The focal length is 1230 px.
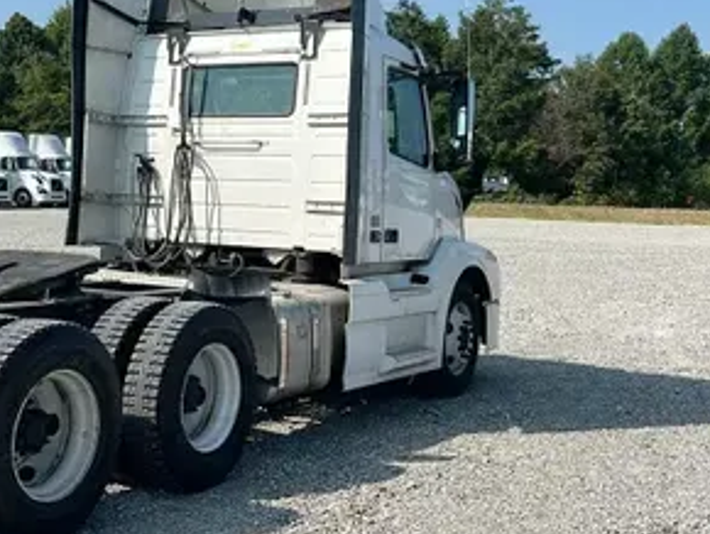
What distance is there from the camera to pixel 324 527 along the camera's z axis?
20.0ft

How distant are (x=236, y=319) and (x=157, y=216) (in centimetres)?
183

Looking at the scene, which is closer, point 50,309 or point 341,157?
point 50,309

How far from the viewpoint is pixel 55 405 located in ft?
19.2

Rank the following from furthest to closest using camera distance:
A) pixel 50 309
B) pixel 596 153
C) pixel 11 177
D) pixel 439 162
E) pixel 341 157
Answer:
pixel 596 153
pixel 11 177
pixel 439 162
pixel 341 157
pixel 50 309

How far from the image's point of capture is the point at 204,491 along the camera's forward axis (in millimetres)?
6637

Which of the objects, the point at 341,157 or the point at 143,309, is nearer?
the point at 143,309

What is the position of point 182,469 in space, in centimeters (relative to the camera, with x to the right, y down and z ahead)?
(-91, 105, 644)

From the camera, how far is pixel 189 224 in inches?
333

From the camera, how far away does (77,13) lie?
322 inches

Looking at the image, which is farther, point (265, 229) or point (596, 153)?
point (596, 153)

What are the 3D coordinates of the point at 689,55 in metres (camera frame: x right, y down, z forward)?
(14.28, -9.17, 54.16)

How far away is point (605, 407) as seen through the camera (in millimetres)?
9529

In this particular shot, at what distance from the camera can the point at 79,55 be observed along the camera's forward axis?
8114 millimetres

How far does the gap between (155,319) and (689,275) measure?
14911 millimetres

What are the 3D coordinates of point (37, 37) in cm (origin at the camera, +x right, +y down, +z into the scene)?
(-1326, -957, 5000)

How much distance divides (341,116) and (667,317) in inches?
319

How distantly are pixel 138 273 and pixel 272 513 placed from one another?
264 cm

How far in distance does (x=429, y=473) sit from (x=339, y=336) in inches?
49.6

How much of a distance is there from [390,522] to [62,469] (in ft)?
5.36

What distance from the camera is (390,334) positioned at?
8585 mm

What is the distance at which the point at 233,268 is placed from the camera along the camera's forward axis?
8.33m

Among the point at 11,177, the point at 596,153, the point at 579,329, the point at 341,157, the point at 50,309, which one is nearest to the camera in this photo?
the point at 50,309
